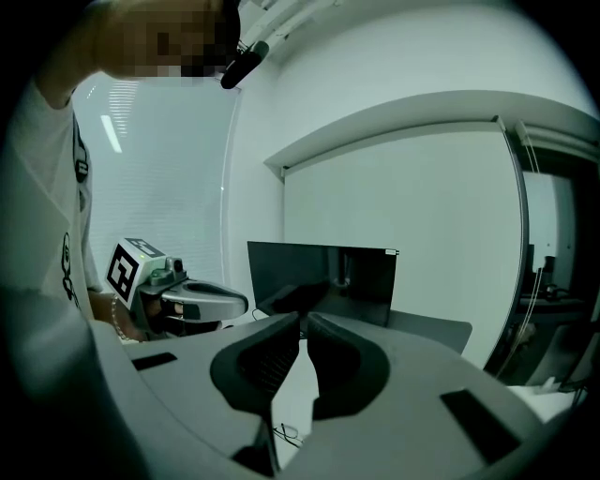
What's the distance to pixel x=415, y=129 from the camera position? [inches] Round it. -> 17
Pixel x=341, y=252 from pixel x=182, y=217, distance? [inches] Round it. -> 31
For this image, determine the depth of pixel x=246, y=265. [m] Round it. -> 0.83
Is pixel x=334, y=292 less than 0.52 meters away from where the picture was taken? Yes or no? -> yes
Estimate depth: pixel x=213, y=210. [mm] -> 701
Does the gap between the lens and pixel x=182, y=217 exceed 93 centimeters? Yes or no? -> no
